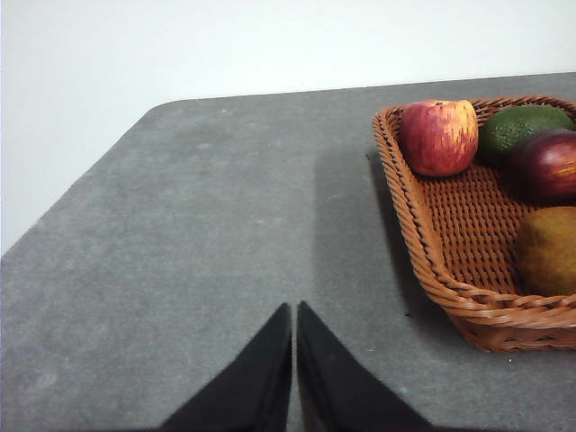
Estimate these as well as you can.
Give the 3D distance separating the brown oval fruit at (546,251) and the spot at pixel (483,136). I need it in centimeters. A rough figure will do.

~18 cm.

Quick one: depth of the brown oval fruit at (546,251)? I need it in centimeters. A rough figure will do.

~24 cm.

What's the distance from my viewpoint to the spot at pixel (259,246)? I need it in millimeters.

~347 mm.

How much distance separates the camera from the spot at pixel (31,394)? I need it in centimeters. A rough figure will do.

~24 cm.

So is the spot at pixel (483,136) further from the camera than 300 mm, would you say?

Yes.

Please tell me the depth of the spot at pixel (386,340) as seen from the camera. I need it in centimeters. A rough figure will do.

~25 cm.

